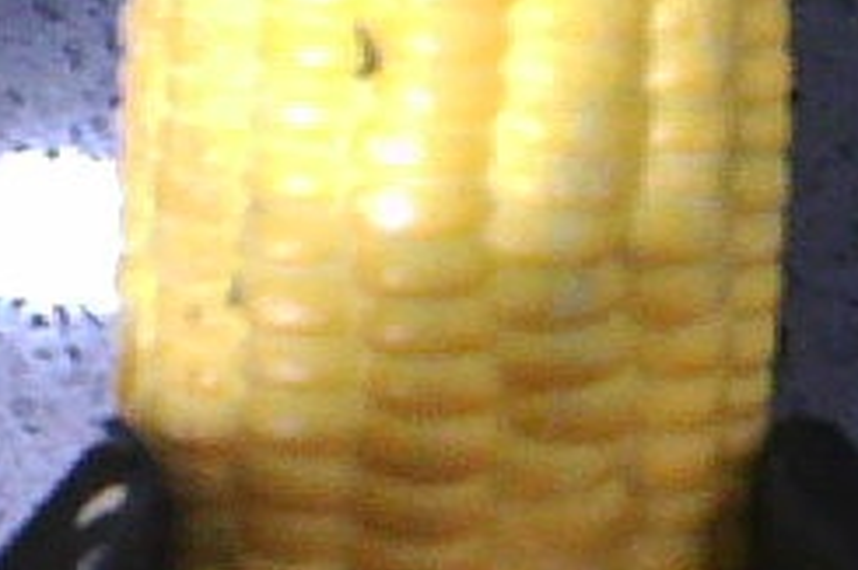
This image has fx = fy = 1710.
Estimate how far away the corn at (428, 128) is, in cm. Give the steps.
Physical span: about 4.2 cm
Edges: (129, 123), (787, 135)
Apparent span = sqrt((787 - 129)^2 + (135 - 123)^2) = 658 px
Depth = focal length * physical span / apparent span = 1710 * 4.2 / 658 = 10.9 cm
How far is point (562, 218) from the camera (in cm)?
10.1
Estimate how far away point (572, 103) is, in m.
0.100
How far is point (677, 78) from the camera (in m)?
0.102
